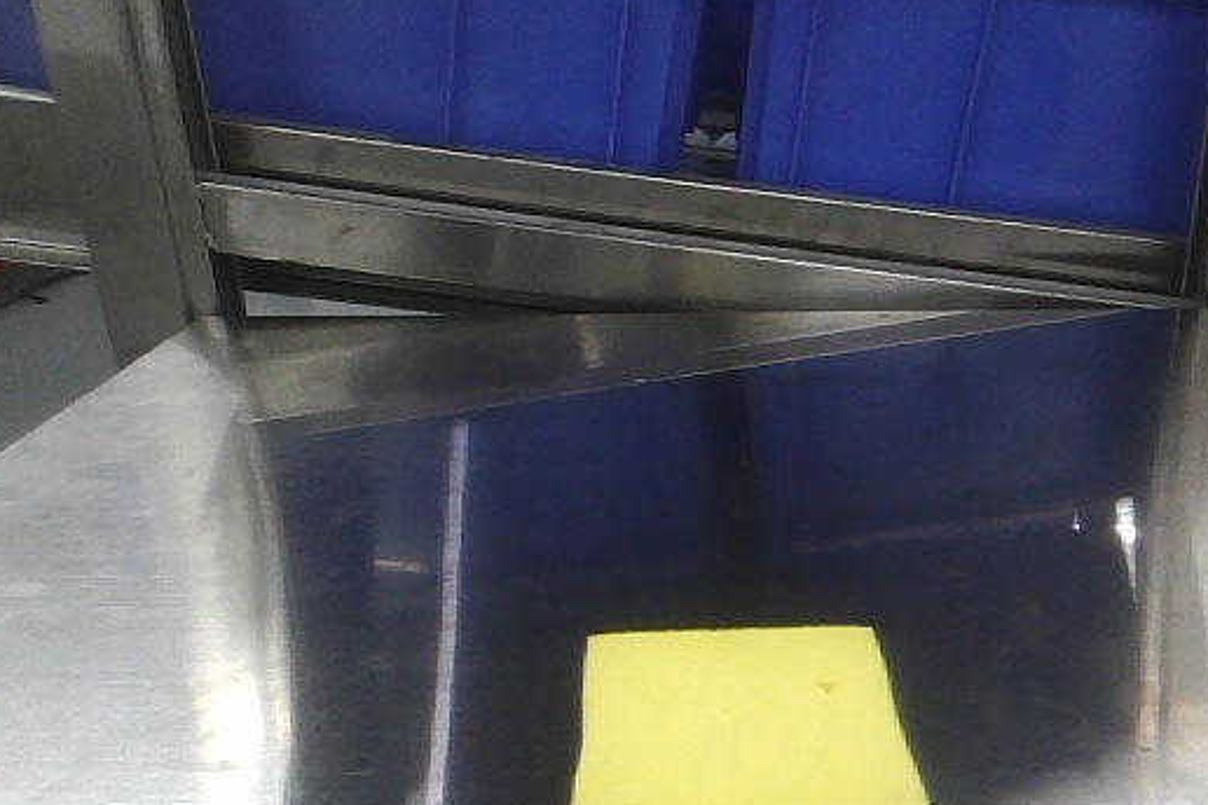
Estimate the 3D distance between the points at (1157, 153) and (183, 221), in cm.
57.5
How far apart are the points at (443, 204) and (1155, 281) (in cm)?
43.3
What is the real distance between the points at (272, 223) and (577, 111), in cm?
19.2
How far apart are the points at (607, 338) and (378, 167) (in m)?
0.17
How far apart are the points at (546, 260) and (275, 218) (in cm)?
15.6
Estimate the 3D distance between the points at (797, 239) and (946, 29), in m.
0.15
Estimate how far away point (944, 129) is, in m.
0.70
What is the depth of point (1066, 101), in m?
0.69
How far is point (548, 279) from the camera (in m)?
0.66
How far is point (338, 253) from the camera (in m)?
0.66
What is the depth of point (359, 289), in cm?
73.6
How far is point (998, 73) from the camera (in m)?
0.69
